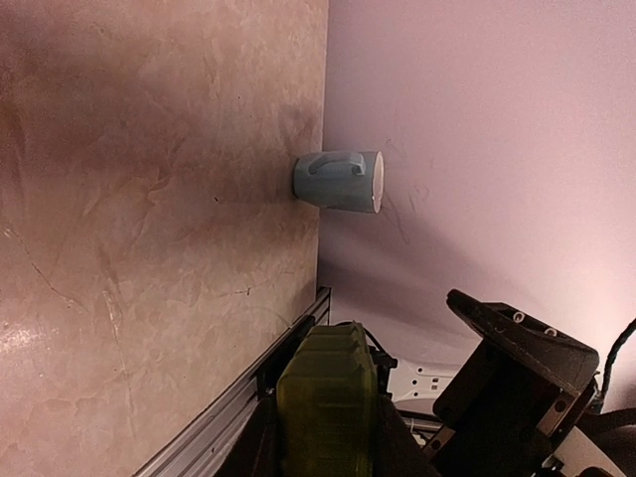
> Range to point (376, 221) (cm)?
approx. 64.5 centimeters
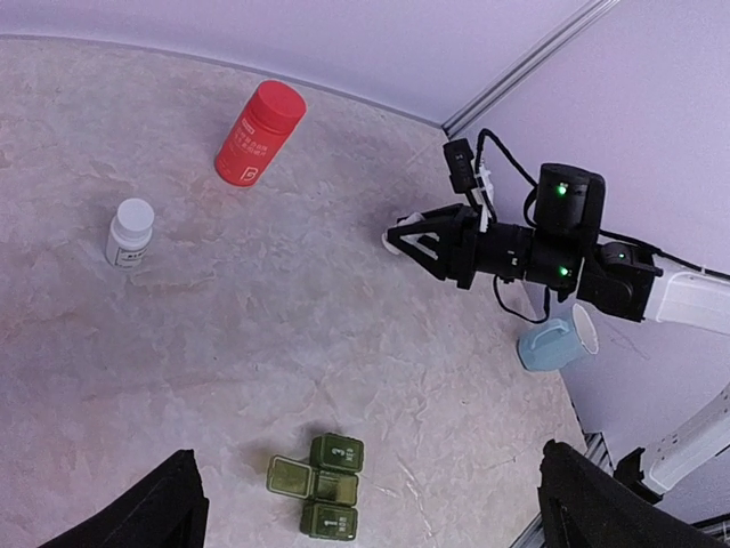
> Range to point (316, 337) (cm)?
approx. 37.9 centimeters
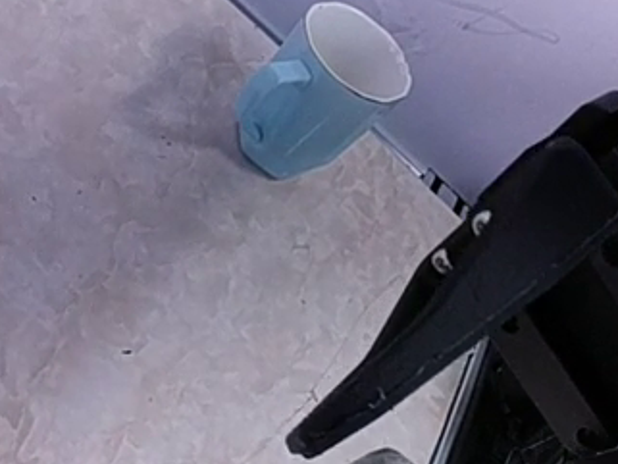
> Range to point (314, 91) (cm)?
approx. 40.2 centimeters
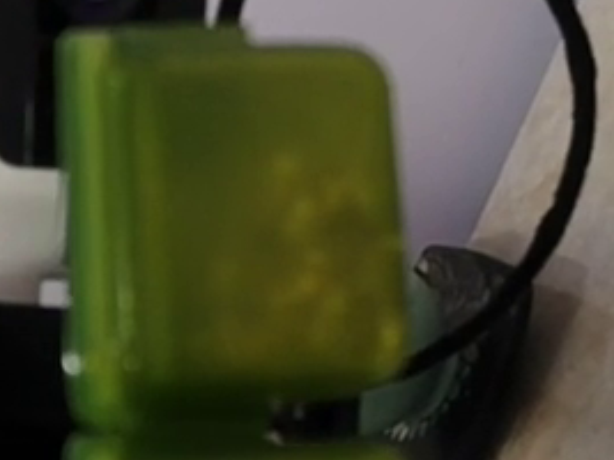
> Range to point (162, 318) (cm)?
approx. 7.6 centimeters
